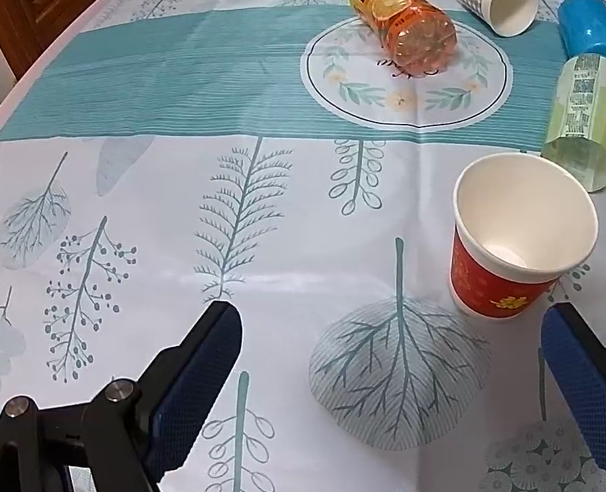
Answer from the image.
Quick one: depth of the surface at column 476, row 146, in inches? Reply in plain English.
Answer: Maybe 11.1in.
what depth is the surface at column 472, row 329 at
Report lengths in inches. Reply in plain English.
Answer: Roughly 8.4in from the viewpoint.
How far is the surface at column 254, row 483 from me, looking through this camera, in inches? Reply in plain English.
Answer: Around 7.6in.
Camera distance of the surface at column 340, row 487, in inches? Reply in plain English.
Answer: Approximately 7.3in.
